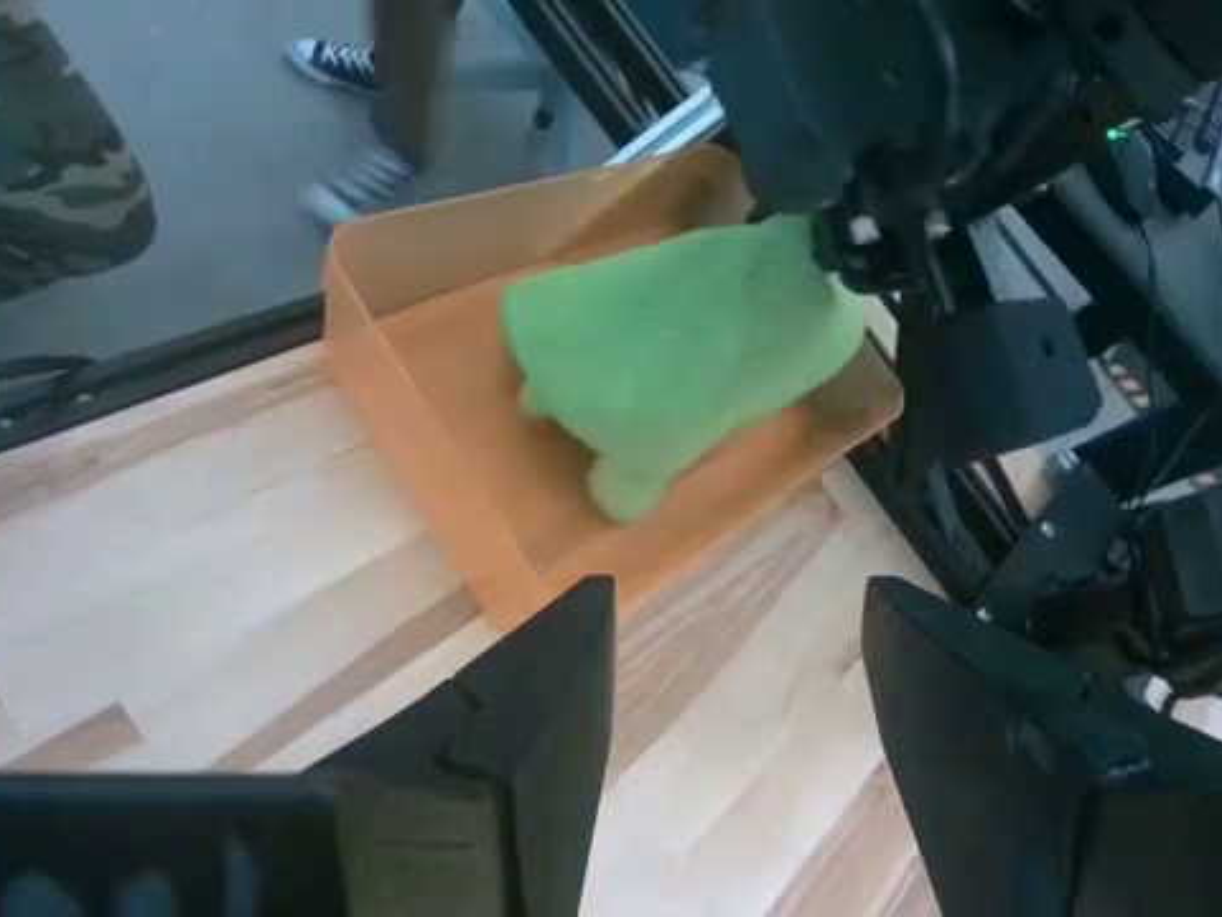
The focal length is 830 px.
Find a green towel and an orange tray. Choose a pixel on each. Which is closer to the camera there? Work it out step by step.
Green towel: pixel (678, 334), depth ≈ 29.6 cm
Orange tray: pixel (423, 263), depth ≈ 37.6 cm
Depths: 29.6 < 37.6
Answer: green towel
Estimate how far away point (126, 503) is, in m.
0.301
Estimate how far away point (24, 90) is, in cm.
60.4
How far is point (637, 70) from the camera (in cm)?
54.2
